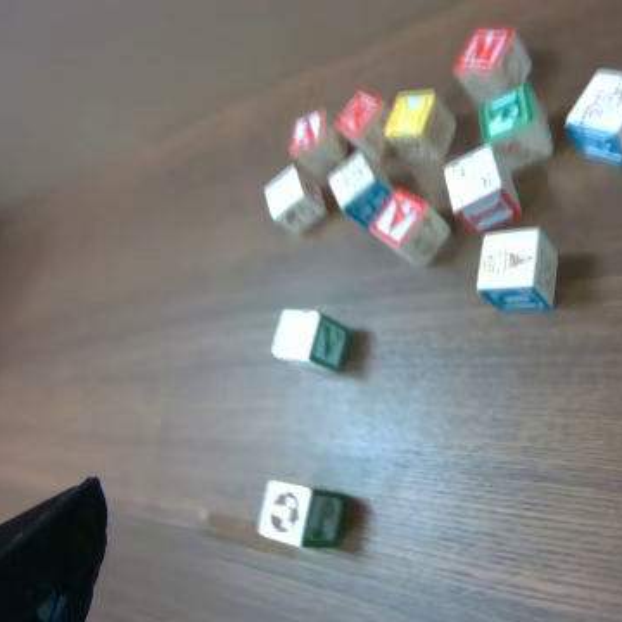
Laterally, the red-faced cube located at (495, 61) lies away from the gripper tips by 6.7 cm to the right.
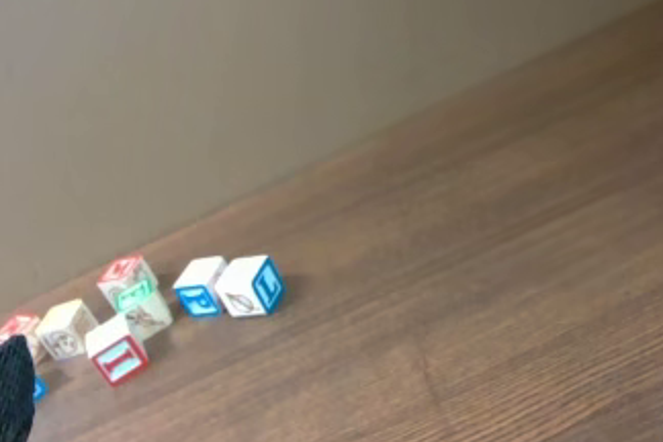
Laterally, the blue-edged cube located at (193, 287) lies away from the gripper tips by 11.7 cm to the left.
